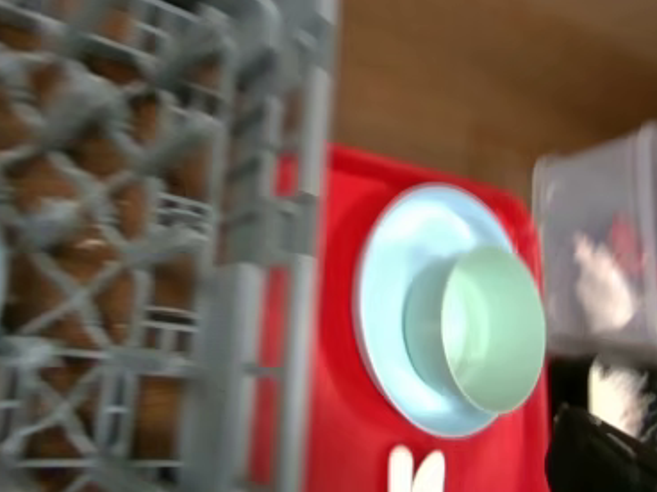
Tell me if pixel (356, 84) is nearer to the camera than 0.6 meters. True or false? Answer: true
Say the depth of pixel (50, 278). Answer: 0.274 meters
In this image, which is closer: pixel (370, 434) or pixel (199, 25)? Answer: pixel (199, 25)
By what amount is pixel (152, 396) deeper than pixel (22, 289)? Answer: 0.044 meters
Tell me the distance from the camera to pixel (150, 102). Answer: 0.321 meters
